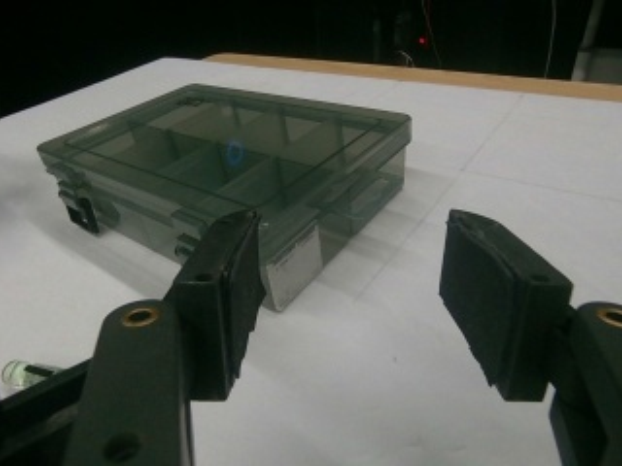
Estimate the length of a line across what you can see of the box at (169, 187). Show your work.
Real size ≈ 19.8 cm
Edge pixels: (48, 170), (371, 216)
Size in pixels = √((371 - 48)² + (216 - 170)²) = 326 px
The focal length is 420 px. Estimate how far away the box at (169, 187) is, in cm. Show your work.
Depth = focal length · real size / size in pixels = 420 · 19.8 / 326 = 25.5 cm
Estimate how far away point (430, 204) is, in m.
0.25
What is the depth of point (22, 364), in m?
0.18
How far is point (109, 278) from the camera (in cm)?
22.8
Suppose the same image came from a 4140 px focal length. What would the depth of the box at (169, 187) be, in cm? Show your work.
Depth = focal length · real size / size in pixels = 4140 · 19.8 / 326 = 251.4 cm
